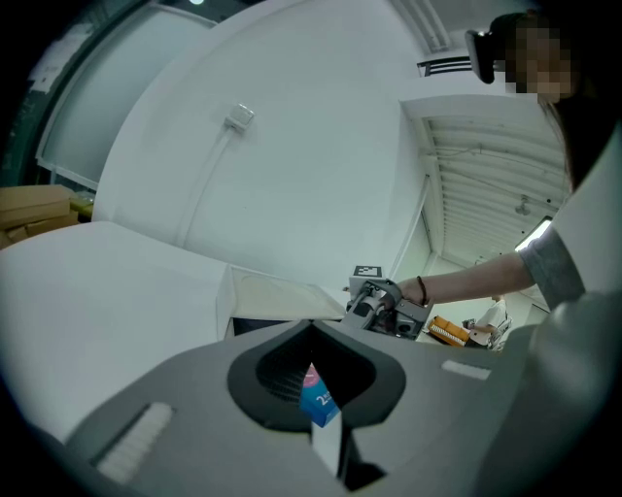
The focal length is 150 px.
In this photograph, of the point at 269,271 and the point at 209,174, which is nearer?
the point at 209,174

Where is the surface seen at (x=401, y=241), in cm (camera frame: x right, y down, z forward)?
(106.7, -6.2, 155.3)

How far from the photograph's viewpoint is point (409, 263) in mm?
2363

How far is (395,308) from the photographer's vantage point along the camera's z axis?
0.211m

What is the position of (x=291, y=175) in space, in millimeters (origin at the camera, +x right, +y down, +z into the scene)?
(-83, -306, 588)

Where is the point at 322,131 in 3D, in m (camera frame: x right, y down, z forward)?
(0.056, -0.548, 0.591)

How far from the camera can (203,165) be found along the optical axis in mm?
396

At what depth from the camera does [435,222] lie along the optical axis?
90.61 inches

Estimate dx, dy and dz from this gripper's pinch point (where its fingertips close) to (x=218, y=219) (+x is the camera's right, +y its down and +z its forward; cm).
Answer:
(-34.8, -15.2, 37.6)

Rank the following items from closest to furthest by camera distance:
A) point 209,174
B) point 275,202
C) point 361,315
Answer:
1. point 361,315
2. point 209,174
3. point 275,202

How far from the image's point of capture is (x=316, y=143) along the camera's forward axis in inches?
23.53

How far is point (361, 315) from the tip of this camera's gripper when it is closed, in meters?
0.119

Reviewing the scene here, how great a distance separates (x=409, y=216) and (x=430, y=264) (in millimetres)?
2998

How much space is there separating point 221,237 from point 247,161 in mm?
303

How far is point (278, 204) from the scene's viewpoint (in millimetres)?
601

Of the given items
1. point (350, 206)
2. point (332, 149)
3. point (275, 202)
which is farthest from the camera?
point (350, 206)

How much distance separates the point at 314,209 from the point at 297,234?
15.0 cm

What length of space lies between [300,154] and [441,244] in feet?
12.985

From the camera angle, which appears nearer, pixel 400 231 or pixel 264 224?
pixel 264 224

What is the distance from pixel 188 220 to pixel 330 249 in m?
0.721

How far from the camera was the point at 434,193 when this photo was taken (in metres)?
1.724

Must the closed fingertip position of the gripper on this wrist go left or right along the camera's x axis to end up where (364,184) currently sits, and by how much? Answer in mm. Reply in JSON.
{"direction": "right", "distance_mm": 342}

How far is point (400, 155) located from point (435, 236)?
269.7cm

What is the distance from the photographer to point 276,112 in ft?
1.494

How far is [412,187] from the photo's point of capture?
1.343 m

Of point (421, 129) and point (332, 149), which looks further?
point (421, 129)

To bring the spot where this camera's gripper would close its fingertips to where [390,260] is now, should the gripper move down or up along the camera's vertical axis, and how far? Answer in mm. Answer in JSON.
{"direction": "down", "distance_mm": 103}
